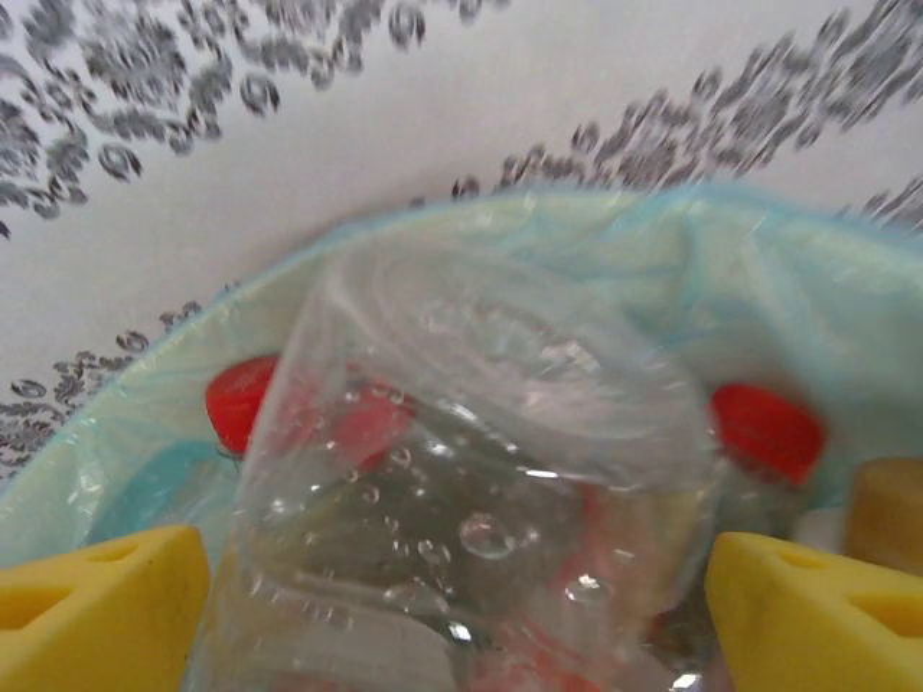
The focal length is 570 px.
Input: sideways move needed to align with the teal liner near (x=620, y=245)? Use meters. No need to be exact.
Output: My estimate is 0.04 meters right.
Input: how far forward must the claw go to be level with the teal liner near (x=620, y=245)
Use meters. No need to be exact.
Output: It's 0.08 meters.
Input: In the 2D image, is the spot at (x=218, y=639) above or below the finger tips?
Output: In the 2D image, the spot at (x=218, y=639) is below the finger tips.
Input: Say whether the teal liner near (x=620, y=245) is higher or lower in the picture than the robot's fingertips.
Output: The teal liner near (x=620, y=245) is higher in the picture.
